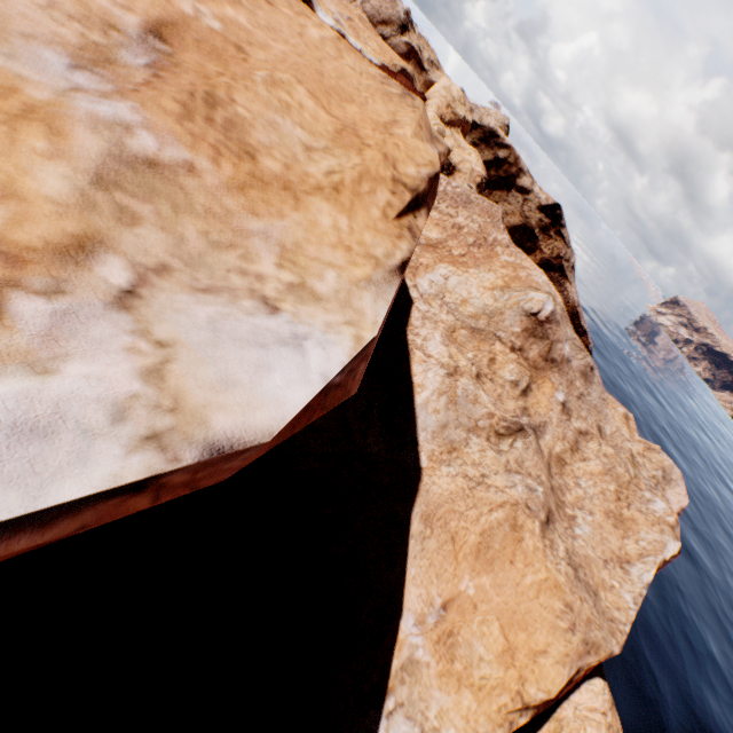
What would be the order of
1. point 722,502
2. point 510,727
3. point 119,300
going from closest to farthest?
1. point 119,300
2. point 510,727
3. point 722,502

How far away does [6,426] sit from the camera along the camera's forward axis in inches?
80.4

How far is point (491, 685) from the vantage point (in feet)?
36.0

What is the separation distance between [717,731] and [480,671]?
91.7ft

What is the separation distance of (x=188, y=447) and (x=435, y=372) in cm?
1514

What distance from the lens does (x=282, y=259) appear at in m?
4.22

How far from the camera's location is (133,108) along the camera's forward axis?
384 centimetres

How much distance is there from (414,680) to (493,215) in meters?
25.4

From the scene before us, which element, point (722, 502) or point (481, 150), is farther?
point (722, 502)

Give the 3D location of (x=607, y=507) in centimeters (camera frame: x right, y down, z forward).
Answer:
(1138, 668, 1730)

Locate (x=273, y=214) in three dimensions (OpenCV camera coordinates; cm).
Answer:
(-113, -183, 443)

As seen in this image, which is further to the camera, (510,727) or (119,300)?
(510,727)

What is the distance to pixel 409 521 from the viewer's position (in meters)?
13.0

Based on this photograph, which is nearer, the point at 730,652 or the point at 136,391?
the point at 136,391

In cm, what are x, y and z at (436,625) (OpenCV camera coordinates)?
(221, 815, 1152)

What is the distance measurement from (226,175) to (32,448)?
11.4ft

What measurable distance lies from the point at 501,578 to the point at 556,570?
229 cm

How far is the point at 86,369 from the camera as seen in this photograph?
7.93 feet

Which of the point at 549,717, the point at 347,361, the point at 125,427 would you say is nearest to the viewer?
the point at 125,427

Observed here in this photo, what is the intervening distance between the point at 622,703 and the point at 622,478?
12.9 metres

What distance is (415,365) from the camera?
16.8 meters

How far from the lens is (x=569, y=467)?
1830 cm

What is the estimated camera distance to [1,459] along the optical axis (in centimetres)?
200
